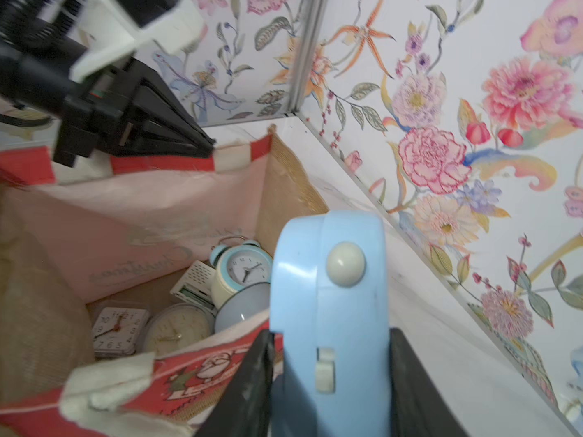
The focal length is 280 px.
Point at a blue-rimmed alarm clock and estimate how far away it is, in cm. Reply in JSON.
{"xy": [243, 263], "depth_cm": 39.4}
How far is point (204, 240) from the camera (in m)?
0.411
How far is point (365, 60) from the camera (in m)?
0.634
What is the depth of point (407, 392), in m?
0.074
